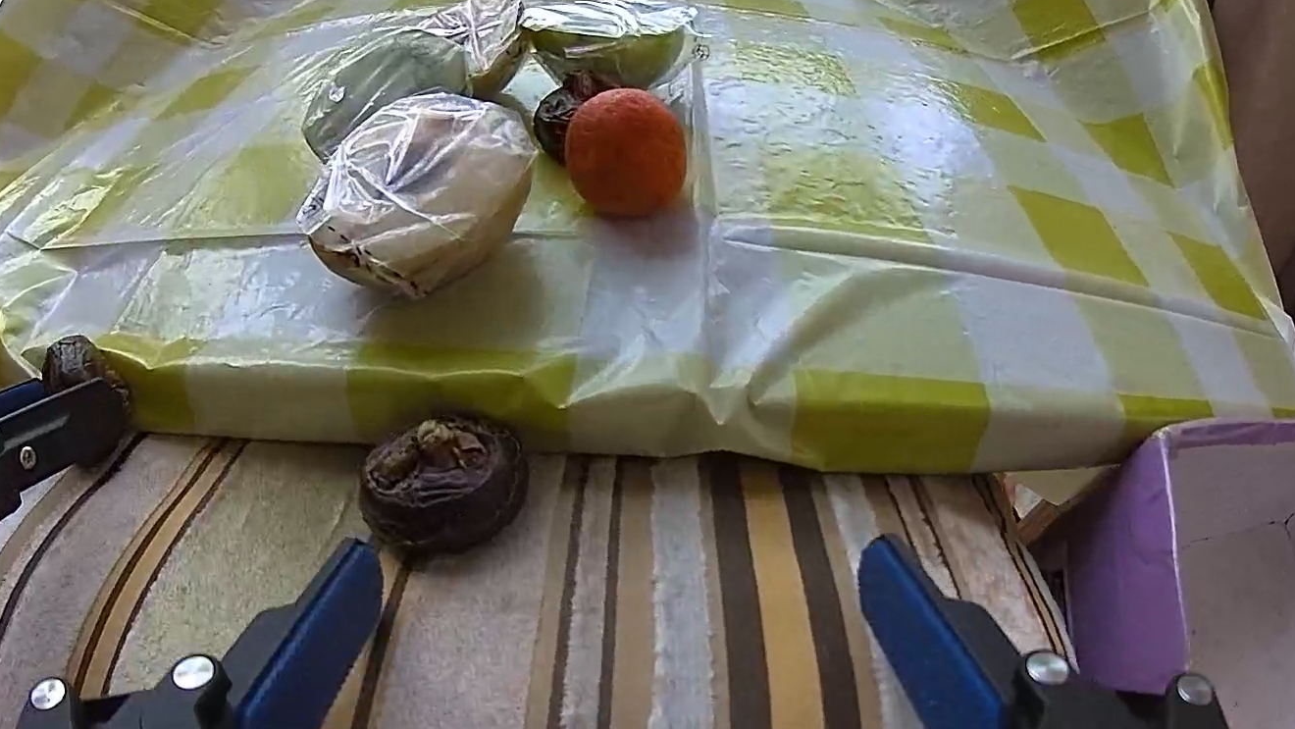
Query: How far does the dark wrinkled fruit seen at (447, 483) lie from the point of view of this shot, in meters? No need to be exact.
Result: That's 0.12 m.
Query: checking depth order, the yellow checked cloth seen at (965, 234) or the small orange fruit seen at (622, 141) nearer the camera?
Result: The small orange fruit is in front.
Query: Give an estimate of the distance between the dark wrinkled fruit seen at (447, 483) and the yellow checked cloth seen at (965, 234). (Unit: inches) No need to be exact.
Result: I get 7 in.
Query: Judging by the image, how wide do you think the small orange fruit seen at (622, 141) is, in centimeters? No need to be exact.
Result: Close to 4 cm.
